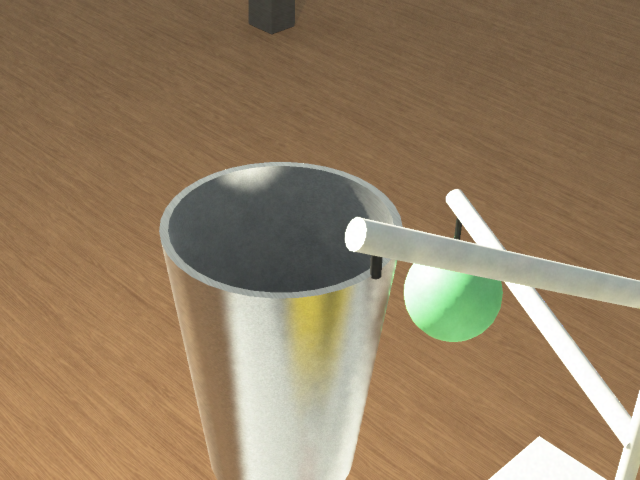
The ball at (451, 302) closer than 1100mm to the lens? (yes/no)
Yes.

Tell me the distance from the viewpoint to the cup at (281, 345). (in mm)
Roughly 328mm.

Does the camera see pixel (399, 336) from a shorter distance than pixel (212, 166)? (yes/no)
Yes.

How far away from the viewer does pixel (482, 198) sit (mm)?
Roughly 2566mm.

